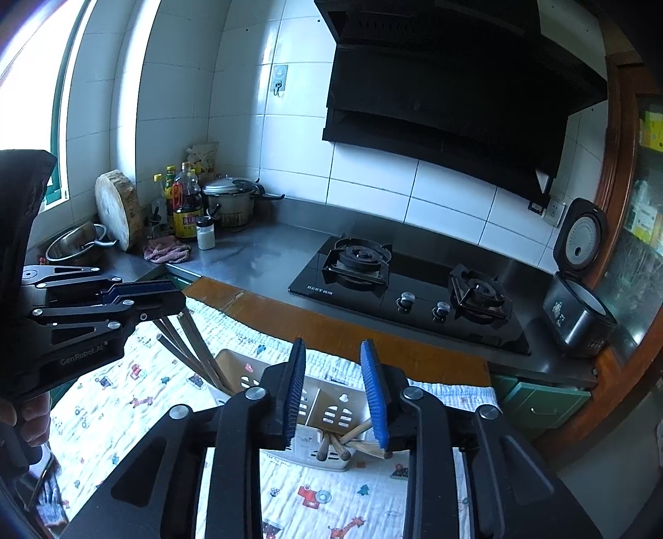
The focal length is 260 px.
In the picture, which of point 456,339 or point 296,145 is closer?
point 456,339

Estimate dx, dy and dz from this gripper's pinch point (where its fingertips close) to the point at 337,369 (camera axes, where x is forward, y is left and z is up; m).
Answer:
(0.328, -0.012, -0.125)

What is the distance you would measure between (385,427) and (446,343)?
1.934ft

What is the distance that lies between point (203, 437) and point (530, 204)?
1.145m

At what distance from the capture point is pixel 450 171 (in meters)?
0.814

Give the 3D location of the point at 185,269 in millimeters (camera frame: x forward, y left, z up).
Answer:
(694, 445, 39)

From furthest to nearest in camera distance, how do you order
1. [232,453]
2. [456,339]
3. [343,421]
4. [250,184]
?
[250,184] → [456,339] → [343,421] → [232,453]

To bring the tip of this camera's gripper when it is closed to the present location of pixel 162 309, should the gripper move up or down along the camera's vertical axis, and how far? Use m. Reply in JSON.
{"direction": "up", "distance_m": 0.019}

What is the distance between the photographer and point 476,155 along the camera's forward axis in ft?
2.322

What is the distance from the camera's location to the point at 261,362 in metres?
0.286

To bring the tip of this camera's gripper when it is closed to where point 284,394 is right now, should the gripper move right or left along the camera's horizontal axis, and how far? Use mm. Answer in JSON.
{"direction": "left", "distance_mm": 18}

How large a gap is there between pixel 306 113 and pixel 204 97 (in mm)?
532

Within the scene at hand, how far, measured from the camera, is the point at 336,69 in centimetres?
66.0

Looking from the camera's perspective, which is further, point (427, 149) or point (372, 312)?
point (427, 149)

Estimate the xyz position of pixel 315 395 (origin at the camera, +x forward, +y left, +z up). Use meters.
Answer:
(0.285, 0.019, -0.135)

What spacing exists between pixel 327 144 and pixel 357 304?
0.643 m

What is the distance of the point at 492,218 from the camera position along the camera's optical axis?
0.842 metres

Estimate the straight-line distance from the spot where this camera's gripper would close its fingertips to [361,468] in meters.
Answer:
0.293

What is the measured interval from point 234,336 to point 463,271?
74.3cm

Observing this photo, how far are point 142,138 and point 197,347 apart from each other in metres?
0.961

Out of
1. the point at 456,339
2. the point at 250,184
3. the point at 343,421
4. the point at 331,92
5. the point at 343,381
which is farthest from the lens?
the point at 250,184

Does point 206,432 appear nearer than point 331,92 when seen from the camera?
Yes

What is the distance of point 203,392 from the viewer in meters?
0.368

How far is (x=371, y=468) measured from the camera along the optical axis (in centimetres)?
29.9

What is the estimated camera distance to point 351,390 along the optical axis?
270 mm

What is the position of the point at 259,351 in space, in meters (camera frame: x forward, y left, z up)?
(0.470, 0.138, -0.135)

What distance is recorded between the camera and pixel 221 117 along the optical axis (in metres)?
0.936
